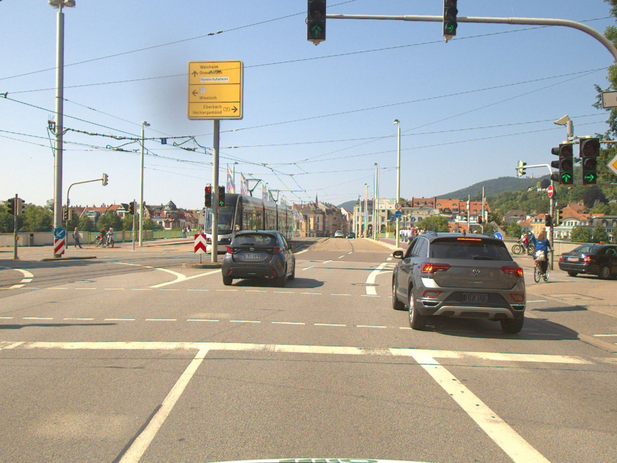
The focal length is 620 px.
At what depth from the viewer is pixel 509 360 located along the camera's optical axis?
7.82 m

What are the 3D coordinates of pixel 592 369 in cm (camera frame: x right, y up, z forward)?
(335, -155, 743)

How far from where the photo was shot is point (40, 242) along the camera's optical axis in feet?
174

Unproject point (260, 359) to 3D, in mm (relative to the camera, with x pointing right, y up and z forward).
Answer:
(-566, -1441, 7337)

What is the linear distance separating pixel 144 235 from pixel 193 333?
2285 inches

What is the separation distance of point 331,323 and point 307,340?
5.52 feet

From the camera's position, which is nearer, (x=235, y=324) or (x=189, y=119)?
(x=235, y=324)

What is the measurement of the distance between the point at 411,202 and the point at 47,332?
47212 millimetres

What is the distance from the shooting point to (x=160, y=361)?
7282mm

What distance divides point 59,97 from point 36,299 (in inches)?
838

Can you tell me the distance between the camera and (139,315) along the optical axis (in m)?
10.9

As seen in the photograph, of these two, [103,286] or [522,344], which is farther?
[103,286]

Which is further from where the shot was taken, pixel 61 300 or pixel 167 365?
pixel 61 300

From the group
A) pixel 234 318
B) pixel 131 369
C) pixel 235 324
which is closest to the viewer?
pixel 131 369

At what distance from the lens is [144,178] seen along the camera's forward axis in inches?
2208

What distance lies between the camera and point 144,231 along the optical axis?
65033 millimetres

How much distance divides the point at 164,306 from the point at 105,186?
3856cm

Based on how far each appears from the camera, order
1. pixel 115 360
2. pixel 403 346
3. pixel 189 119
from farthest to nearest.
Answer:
1. pixel 189 119
2. pixel 403 346
3. pixel 115 360

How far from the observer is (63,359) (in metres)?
7.39

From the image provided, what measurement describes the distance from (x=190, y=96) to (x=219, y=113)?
1.41 meters

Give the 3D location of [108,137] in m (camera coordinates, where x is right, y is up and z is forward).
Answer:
(-9.96, 4.49, 30.82)

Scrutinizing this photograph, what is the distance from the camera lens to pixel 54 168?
105ft

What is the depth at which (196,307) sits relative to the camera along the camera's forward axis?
473 inches
